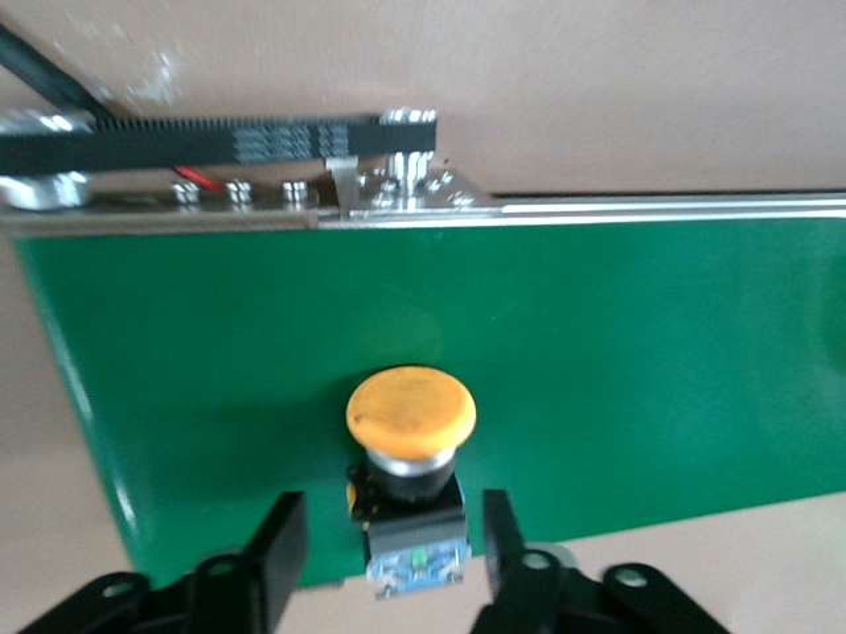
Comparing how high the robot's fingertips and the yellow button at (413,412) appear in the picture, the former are lower.
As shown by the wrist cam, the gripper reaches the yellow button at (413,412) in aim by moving up.
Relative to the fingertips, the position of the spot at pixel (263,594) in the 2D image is lower.
